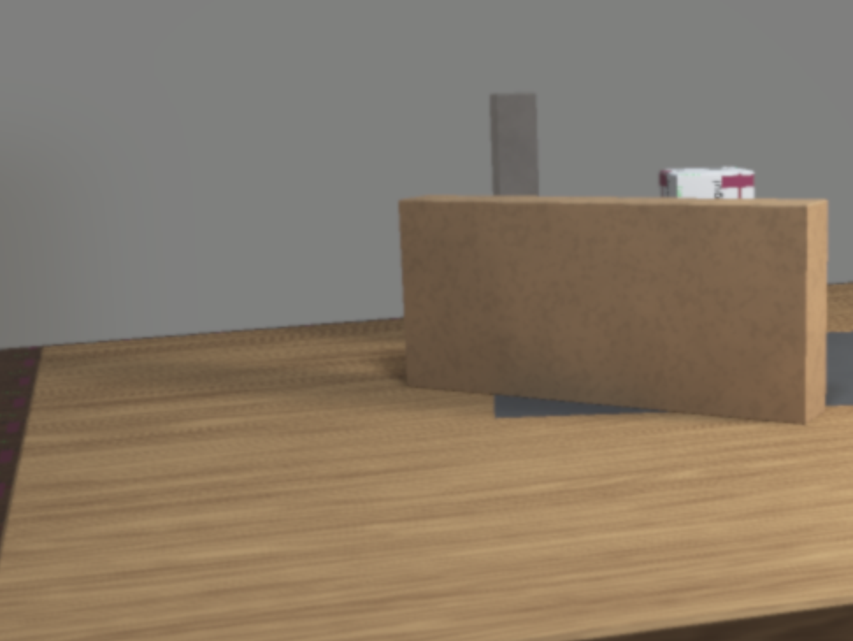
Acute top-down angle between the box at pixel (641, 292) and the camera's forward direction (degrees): 56
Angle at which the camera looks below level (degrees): 9
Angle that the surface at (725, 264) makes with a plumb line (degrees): 0
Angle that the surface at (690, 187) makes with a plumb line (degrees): 0
